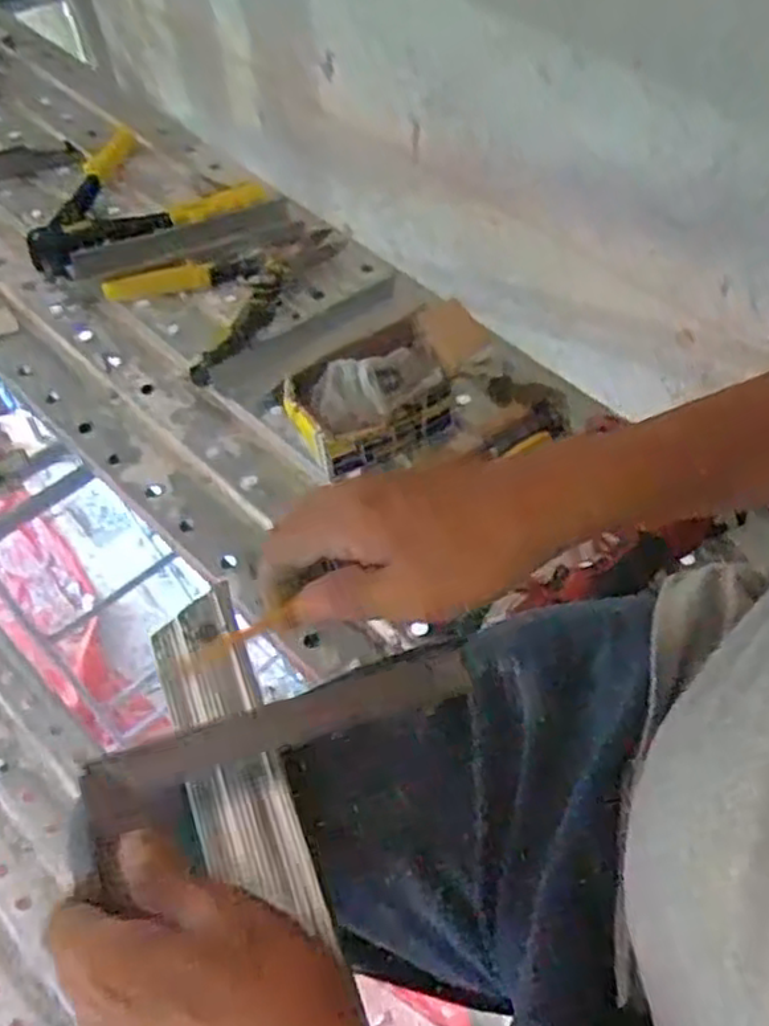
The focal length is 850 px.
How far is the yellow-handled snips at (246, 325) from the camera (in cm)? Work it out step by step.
Endpoints: (188, 375), (333, 230)
Physical span ≈ 20.5 cm
Apparent span = sqrt((333 - 188)^2 + (375 - 230)^2) = 205 px
Depth = focal length * physical span / apparent span = 850 * 20.5 / 205 = 85.0 cm
